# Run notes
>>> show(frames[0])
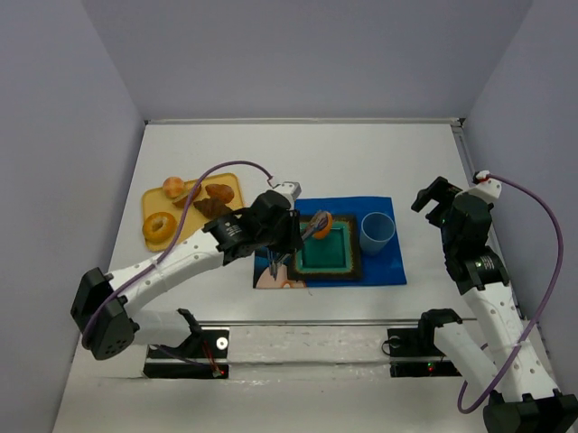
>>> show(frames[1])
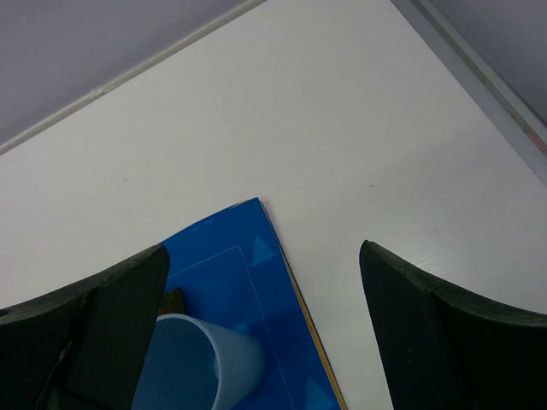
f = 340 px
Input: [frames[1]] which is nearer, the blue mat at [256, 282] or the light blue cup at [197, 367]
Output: The light blue cup
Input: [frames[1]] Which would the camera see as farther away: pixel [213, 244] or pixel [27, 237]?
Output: Pixel [27, 237]
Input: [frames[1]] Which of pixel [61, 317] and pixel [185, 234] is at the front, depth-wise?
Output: Pixel [61, 317]
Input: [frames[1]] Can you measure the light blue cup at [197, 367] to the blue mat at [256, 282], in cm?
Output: 10.6 centimetres
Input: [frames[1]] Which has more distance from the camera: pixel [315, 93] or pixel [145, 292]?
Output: Pixel [315, 93]
